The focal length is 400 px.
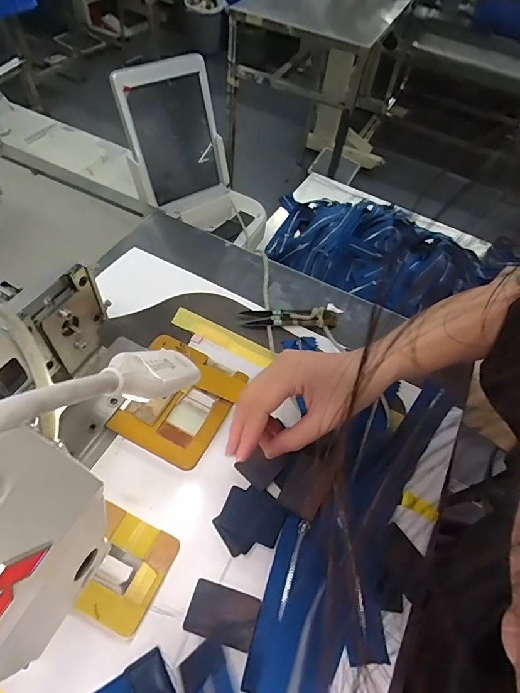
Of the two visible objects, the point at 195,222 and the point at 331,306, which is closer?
the point at 331,306

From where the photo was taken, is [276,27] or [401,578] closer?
[401,578]

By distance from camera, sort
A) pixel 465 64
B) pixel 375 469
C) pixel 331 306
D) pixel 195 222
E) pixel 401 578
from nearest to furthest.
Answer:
pixel 401 578 → pixel 375 469 → pixel 331 306 → pixel 195 222 → pixel 465 64

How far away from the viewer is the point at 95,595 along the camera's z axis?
0.298 metres

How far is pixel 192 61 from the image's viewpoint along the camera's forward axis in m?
0.601

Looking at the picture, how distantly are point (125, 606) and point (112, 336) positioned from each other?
247 mm

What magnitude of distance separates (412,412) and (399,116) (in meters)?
2.637

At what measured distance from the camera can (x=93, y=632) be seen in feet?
0.949

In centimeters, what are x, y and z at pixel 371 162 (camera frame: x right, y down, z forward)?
(57.4, -94.8, 206.8)

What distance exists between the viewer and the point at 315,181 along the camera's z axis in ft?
3.343

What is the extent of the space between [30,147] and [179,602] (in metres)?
0.924

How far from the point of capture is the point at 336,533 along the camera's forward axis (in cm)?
33.9

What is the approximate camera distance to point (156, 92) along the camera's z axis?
591 millimetres

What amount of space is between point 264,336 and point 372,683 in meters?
0.320

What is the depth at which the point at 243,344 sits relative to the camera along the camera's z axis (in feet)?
1.467

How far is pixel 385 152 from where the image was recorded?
91.06 inches

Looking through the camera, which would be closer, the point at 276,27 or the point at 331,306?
the point at 331,306

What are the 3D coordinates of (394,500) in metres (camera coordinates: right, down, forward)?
(0.122, 0.140, 0.365)

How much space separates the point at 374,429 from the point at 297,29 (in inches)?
61.13

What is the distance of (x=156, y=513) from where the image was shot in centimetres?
34.0

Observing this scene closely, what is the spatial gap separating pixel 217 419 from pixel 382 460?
0.533ft

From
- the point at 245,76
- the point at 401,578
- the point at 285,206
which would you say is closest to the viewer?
the point at 401,578

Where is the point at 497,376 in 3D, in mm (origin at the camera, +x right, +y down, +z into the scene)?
(230, 30, 390)
